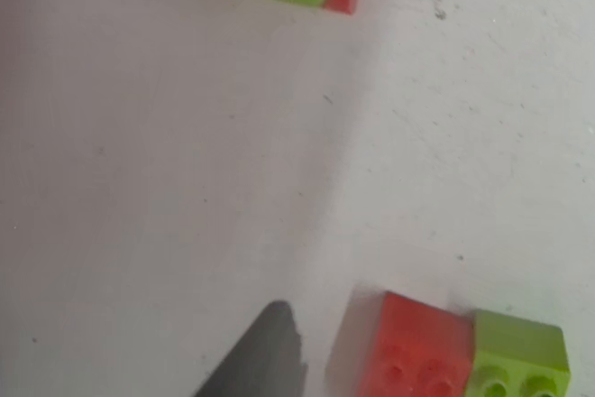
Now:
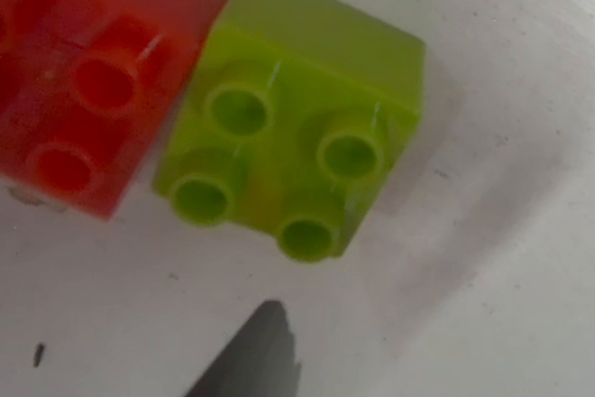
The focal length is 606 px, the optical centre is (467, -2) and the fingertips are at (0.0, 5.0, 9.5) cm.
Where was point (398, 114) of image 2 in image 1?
[562, 378]
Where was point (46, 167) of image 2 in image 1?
out of view
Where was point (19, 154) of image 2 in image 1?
out of view
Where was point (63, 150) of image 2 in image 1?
out of view
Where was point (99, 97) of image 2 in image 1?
out of view
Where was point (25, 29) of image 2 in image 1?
[405, 373]
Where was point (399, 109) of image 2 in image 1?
[562, 375]
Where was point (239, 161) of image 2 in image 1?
out of view
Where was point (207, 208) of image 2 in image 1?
out of view
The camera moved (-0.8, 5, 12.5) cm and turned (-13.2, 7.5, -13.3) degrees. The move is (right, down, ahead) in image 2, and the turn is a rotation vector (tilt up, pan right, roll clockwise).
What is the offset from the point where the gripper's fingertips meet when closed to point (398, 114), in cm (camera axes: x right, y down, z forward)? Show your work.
In image 1: (562, 378)
Lens distortion: small, but non-square pixels can throw off triangulation
Estimated depth ≈ 8.6 cm
Right of the camera = (x - centre x) · depth / focal length = (398 - 467) · 8.6 / 606 = -1.0 cm
Down from the camera = (y - centre y) · depth / focal length = (114 - (-2)) · 8.6 / 606 = 1.6 cm
Offset = (right, down, depth) - fingertips = (-1.0, 1.6, 8.6) - (0.0, 5.0, 9.5) = (-1.0, -3.4, -0.9) cm
Between the fingers? no
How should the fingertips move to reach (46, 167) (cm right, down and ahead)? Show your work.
In image 1: out of view, so can't triangulate
Estimated depth ≈ 8.5 cm
Right of the camera ≈ -5.9 cm
Down from the camera ≈ 2.2 cm
Offset = (right, down, depth) - fingertips = (-5.9, 2.2, 8.5) - (0.0, 5.0, 9.5) = (-5.9, -2.8, -1.0) cm
Between the fingers? no
